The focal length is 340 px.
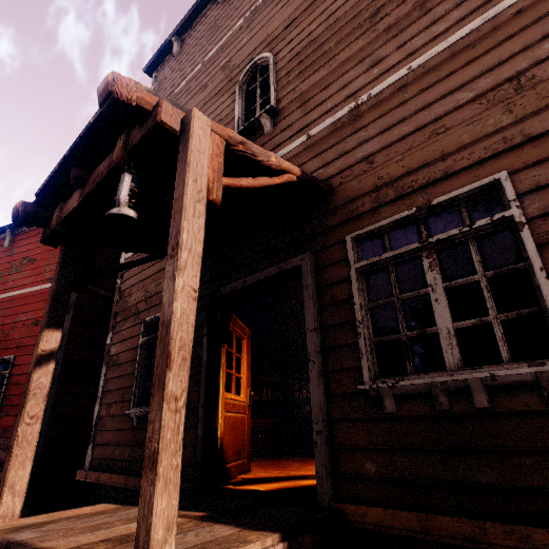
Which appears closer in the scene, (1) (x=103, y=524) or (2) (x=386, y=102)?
(1) (x=103, y=524)

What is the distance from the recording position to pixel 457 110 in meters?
3.09

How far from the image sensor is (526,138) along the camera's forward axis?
2.61 metres

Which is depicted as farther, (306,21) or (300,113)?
(306,21)

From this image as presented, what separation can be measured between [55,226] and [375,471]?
3.53 m

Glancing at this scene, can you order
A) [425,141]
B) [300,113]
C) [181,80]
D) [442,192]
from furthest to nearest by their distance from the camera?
[181,80], [300,113], [425,141], [442,192]

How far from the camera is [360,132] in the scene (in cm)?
379

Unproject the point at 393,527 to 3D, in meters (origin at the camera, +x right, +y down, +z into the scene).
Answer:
(0.83, 1.77, 2.33)

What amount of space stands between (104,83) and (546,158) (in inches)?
122

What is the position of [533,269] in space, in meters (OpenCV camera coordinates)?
(1.77, -0.04, 2.29)

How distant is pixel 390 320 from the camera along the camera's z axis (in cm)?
306

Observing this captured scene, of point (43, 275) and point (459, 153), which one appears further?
point (43, 275)

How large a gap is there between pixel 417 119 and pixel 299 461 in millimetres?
6125

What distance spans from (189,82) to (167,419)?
8128mm

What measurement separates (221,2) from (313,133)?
5938 millimetres

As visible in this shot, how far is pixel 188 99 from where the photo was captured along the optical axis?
24.5 ft

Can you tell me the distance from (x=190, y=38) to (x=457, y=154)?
27.5ft

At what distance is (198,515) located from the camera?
2511 millimetres

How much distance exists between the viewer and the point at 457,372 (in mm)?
2405

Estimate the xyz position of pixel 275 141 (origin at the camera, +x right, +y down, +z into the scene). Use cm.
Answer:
(2, -188, 482)

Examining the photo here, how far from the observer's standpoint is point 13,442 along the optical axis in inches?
113

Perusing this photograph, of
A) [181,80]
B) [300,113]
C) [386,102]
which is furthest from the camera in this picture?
[181,80]

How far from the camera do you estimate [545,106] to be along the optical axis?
8.51ft
